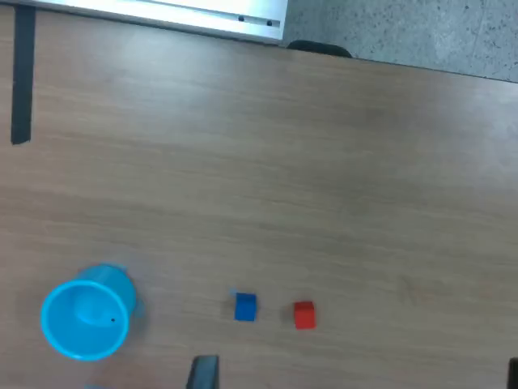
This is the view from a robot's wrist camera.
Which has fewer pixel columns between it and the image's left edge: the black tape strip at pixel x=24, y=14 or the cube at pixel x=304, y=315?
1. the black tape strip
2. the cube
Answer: 1. the black tape strip
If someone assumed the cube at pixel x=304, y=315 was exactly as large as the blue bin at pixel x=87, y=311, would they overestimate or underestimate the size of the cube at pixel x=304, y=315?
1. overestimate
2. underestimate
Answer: 1. overestimate
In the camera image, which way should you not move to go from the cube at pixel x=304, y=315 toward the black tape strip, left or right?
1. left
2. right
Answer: 2. right
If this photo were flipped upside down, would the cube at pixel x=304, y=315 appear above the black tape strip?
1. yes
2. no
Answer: 1. yes
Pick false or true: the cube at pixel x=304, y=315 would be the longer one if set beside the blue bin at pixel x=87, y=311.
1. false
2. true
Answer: 1. false
